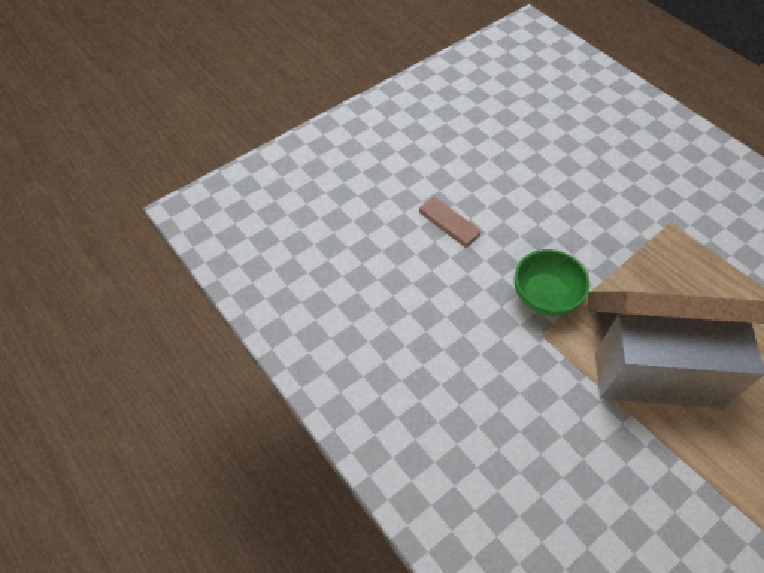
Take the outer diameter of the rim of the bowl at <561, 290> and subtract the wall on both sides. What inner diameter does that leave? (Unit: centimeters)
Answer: 7.9 centimetres
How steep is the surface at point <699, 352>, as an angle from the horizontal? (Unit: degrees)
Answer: 0°
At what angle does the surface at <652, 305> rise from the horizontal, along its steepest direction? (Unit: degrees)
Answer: 32°
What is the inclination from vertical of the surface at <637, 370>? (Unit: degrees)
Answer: 2°
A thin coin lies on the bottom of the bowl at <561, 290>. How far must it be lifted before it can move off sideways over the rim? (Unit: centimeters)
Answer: 2.8 centimetres
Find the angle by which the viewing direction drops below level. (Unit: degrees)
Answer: 57°
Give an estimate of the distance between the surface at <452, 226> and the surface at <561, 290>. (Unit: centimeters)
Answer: 15.7 centimetres
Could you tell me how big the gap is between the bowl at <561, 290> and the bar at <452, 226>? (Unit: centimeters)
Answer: 7.4 centimetres
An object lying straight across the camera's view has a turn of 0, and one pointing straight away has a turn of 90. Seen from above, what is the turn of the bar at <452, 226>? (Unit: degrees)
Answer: 45°
